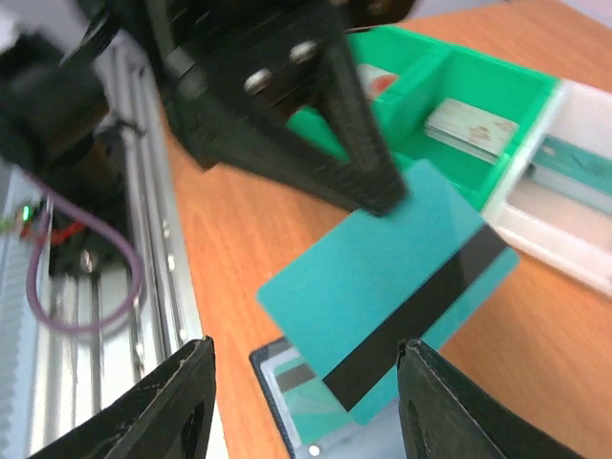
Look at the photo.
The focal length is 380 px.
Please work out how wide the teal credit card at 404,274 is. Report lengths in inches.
2 in
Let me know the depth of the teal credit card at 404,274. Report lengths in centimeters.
13 cm from the camera.
